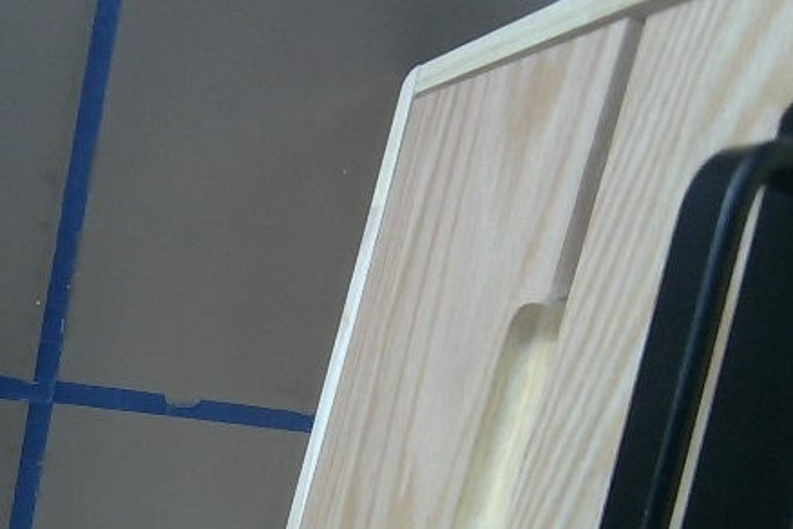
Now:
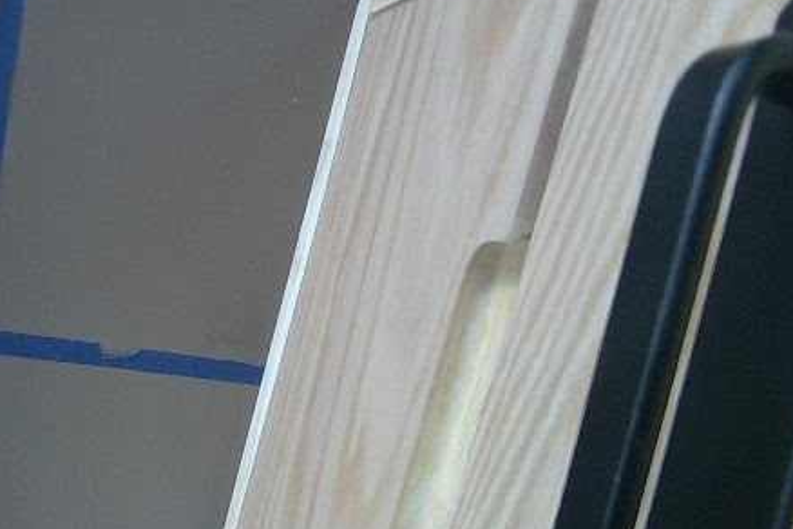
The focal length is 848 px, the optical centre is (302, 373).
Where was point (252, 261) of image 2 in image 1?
[304, 318]
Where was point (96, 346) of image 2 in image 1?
[161, 397]
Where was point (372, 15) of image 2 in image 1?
[416, 95]
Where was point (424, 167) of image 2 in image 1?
[467, 235]
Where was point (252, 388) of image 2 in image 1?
[304, 435]
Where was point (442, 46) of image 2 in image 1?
[482, 126]
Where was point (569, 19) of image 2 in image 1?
[598, 108]
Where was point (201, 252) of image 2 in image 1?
[258, 310]
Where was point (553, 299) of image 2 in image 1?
[588, 356]
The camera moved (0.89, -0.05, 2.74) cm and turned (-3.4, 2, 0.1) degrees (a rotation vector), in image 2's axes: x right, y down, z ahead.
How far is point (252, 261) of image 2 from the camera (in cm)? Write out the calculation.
Same point in image 1: (304, 318)
Lens distortion: small
Without the rotation = (304, 318) rotated by (3.4, -2, -0.1) degrees = (274, 267)
Disparity in x = 274 - 252 = 22 px
Pixels from centre = 274 - 302 = -28 px
Depth = (focal length × move right - pixels from centre × move ahead) / disparity = (848 × 0.89 - (-28) × 2.74) / 22 = (754.72 - (-76.72)) / 22 = 831.44 / 22 = 37.8 cm
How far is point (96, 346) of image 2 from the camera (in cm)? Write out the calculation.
Same point in image 1: (161, 397)
Lens distortion: small
Without the rotation = (161, 397) rotated by (3.4, -2, -0.1) degrees = (130, 347)
Disparity in x = 130 - 96 = 34 px
Pixels from centre = 130 - 302 = -172 px
Depth = (focal length × move right - pixels from centre × move ahead) / disparity = (848 × 0.89 - (-172) × 2.74) / 34 = (754.72 - (-471.28)) / 34 = 1226 / 34 = 36.1 cm
